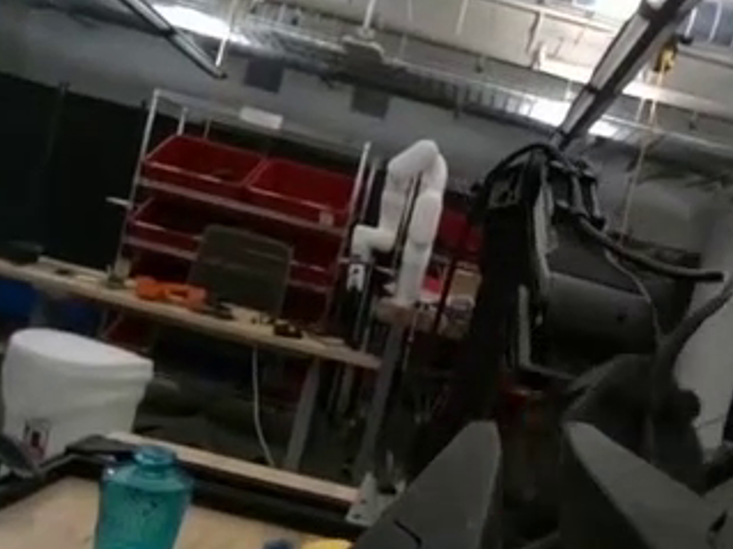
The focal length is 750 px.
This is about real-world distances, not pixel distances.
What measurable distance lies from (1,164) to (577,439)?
4.895 meters

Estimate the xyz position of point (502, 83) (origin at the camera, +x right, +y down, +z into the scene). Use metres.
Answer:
(0.797, -1.105, 4.347)

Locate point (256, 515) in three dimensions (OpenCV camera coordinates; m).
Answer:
(-0.114, 0.253, 0.784)

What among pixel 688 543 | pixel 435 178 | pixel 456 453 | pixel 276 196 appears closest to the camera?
pixel 688 543

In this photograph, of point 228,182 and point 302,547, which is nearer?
point 302,547

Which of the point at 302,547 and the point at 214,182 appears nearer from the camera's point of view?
the point at 302,547

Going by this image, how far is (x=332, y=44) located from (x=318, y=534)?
4052 mm

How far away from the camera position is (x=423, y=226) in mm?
2515

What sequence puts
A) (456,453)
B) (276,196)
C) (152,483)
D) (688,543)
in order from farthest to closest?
(276,196)
(152,483)
(456,453)
(688,543)

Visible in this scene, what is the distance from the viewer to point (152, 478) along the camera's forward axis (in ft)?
1.966

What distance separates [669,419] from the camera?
11.07 inches

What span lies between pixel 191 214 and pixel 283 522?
11.451ft

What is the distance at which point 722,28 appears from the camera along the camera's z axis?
304.3cm

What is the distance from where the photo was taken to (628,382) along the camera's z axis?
0.281 metres

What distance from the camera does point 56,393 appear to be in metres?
2.499

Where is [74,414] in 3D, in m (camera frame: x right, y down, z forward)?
(-0.924, 0.455, 2.499)

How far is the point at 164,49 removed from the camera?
4869 millimetres

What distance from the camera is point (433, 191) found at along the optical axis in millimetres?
2510

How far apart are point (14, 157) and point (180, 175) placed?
3.368 feet

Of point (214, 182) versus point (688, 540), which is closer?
point (688, 540)

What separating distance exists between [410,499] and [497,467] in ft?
0.046

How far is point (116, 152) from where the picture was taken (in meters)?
4.460

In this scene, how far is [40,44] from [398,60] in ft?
7.324
